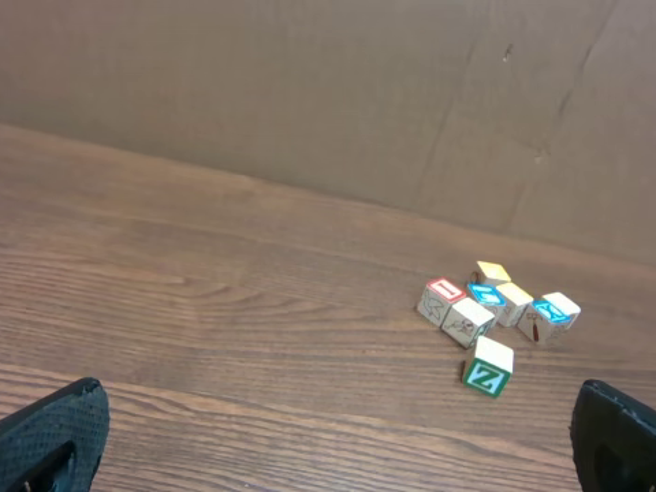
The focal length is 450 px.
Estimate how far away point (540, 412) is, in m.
0.355
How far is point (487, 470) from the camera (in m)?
0.294
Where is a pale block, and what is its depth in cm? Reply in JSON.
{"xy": [466, 323], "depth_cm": 39.3}
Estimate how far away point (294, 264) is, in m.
0.450
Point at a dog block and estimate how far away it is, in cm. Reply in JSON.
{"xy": [443, 293], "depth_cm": 41.4}
